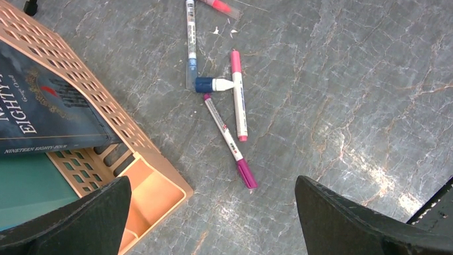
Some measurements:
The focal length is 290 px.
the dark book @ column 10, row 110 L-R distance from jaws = left: 7.7 inches
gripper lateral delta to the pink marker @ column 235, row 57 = right: 1.2 inches
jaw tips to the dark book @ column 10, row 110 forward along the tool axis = 4.8 inches
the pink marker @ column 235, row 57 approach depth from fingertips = 10.1 inches
